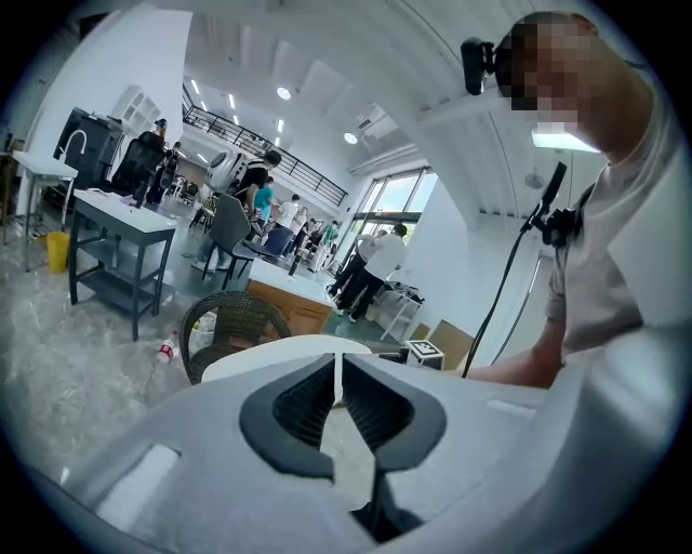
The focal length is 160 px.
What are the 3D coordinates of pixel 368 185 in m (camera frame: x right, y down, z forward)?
(0.993, -3.591, 6.095)

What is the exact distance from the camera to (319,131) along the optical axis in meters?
5.083

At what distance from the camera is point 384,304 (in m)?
2.986

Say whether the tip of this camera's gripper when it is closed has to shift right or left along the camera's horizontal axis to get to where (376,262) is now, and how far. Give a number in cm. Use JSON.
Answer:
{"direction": "right", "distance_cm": 48.4}

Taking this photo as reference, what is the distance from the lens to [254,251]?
67.36 inches

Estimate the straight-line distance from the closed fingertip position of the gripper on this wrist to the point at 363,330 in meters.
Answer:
2.417

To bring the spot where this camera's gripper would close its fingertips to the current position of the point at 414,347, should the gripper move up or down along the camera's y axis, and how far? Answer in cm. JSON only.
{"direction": "down", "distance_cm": 9.8}

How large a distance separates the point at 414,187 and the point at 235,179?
4.611 meters

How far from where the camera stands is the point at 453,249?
258.4 cm

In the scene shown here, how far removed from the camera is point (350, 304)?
8.474 ft

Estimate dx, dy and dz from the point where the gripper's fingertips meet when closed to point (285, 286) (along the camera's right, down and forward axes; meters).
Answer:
(-0.389, 0.026, 0.935)

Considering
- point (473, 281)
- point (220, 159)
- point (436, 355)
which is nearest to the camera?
point (436, 355)

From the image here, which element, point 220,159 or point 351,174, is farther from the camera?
point 351,174

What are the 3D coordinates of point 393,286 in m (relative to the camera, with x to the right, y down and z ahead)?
(0.786, 0.190, 2.532)

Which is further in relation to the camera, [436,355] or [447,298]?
[447,298]

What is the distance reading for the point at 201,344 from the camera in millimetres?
858

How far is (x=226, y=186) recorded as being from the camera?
126.9cm

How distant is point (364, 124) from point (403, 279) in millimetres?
4901

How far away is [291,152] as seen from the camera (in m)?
5.325

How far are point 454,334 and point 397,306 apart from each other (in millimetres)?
1018

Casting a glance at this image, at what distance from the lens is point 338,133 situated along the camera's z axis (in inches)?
207.53

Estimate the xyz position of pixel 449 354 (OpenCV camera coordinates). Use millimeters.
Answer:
(1556, 1182, 2023)

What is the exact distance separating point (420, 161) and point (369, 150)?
2.294 m

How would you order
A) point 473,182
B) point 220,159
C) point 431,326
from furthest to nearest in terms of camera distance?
point 431,326 → point 473,182 → point 220,159

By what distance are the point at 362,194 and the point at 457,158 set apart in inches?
194.59

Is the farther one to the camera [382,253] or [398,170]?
[398,170]

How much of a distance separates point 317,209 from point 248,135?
13.486ft
